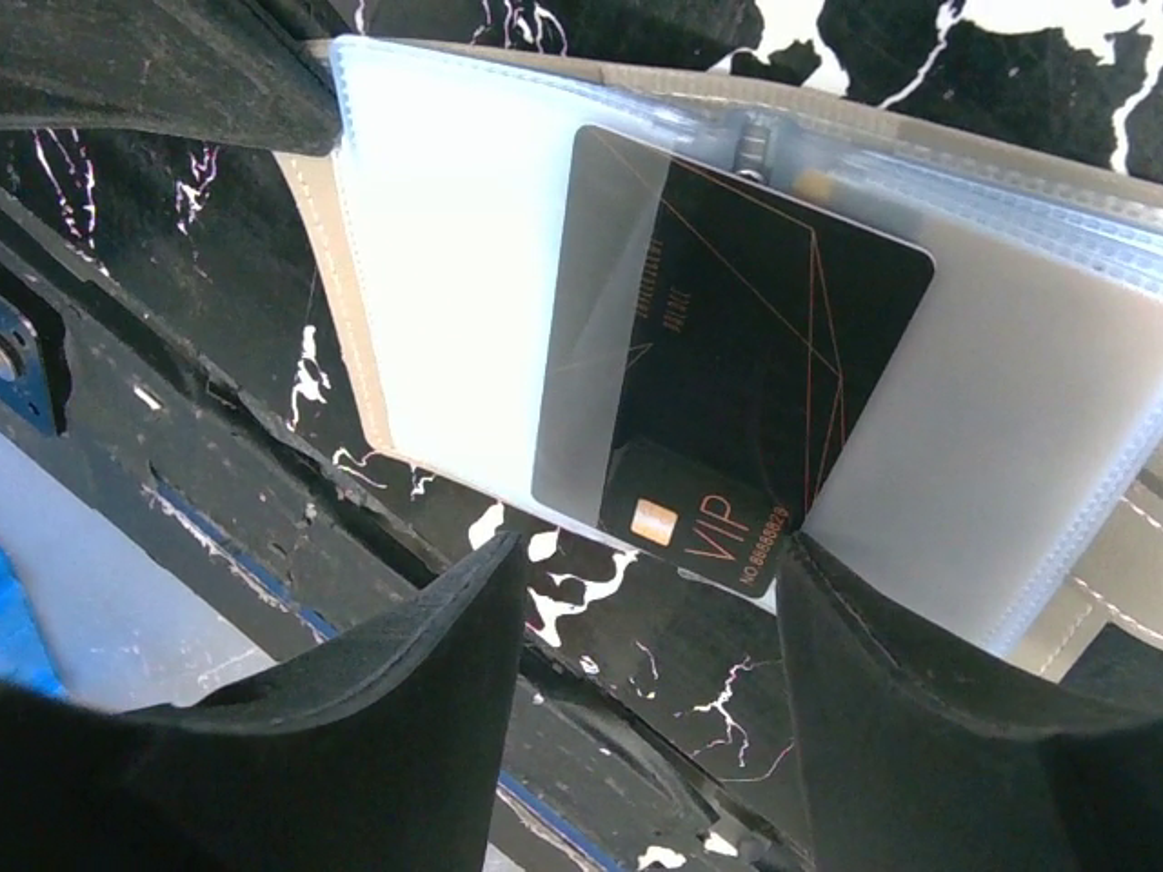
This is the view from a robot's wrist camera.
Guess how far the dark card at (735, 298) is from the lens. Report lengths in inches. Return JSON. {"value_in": 4.7}
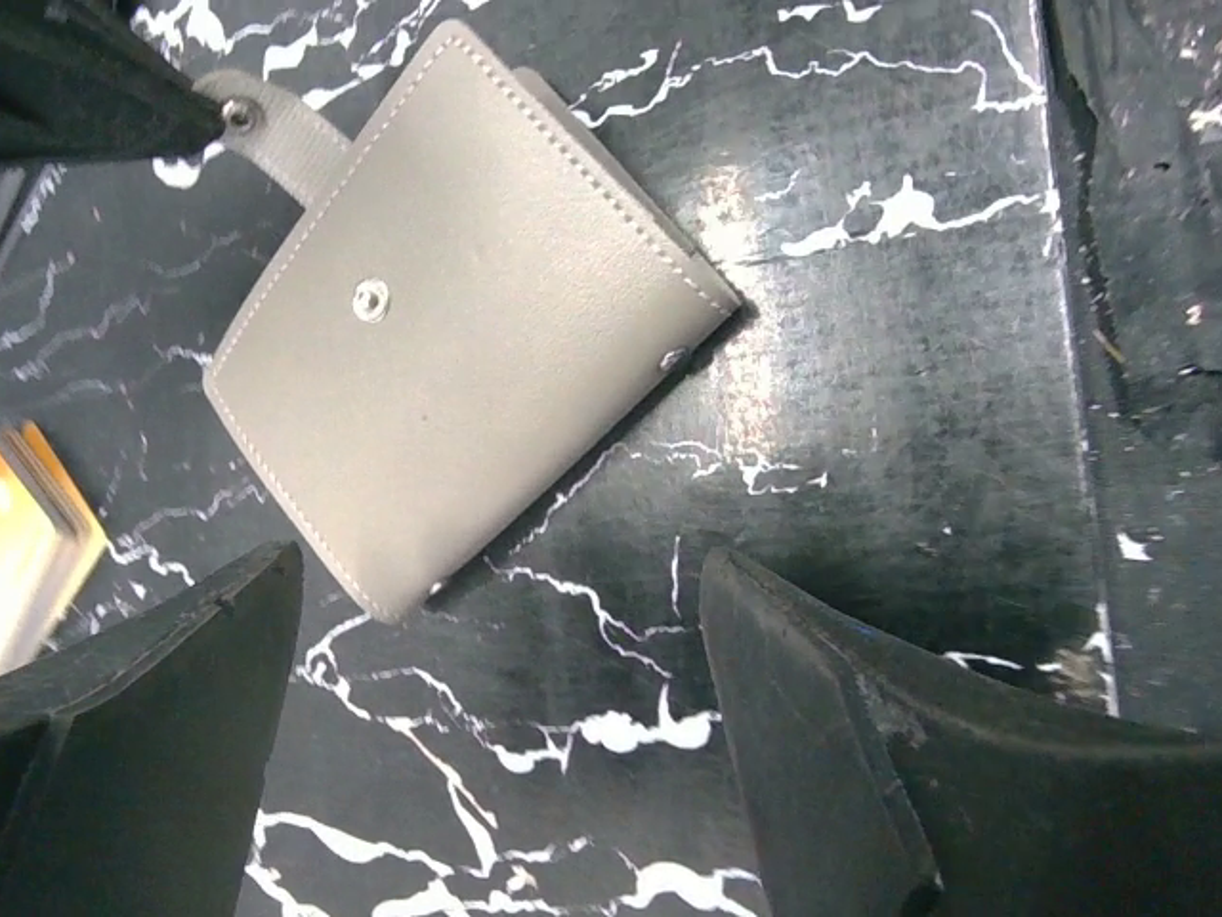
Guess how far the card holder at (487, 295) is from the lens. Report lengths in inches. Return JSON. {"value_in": 6.5}
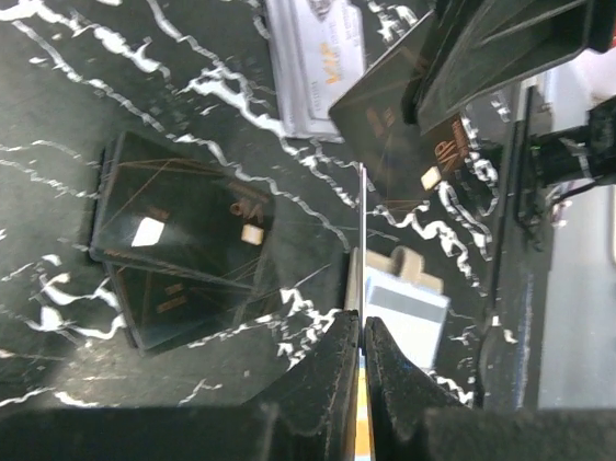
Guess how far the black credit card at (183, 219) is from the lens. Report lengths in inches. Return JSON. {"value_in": 8.9}
